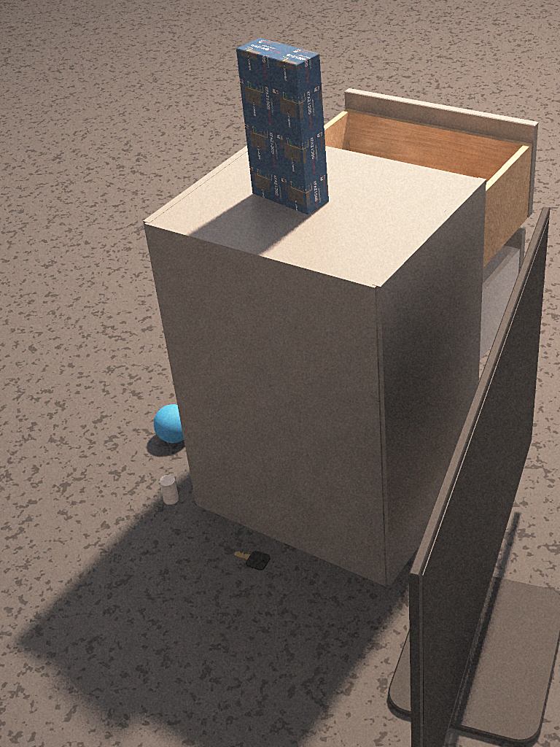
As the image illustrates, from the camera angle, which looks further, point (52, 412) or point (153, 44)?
point (153, 44)

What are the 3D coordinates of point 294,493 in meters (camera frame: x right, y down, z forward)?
(0.018, 0.150, 1.329)

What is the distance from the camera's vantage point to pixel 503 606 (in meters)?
1.278

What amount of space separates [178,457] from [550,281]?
729mm

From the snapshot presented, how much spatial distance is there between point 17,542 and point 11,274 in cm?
70.9

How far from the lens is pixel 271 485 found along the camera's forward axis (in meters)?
1.347

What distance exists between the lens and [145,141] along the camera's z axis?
7.913 ft

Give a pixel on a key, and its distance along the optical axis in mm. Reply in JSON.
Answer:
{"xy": [254, 559], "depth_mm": 1380}

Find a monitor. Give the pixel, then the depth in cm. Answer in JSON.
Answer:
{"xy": [471, 554], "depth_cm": 101.3}

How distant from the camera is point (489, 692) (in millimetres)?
1185

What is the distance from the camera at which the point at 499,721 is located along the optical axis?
1.156 metres

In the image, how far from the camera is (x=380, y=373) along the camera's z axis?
112.8 cm

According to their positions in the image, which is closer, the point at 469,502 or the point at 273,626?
the point at 469,502

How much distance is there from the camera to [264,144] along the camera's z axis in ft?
3.856

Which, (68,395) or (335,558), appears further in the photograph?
(68,395)

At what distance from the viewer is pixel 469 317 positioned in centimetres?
129.7

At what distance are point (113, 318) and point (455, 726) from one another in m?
0.973

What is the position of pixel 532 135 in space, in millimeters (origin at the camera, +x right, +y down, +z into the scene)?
(319, -301, 1346)

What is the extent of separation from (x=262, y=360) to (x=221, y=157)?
119.1cm
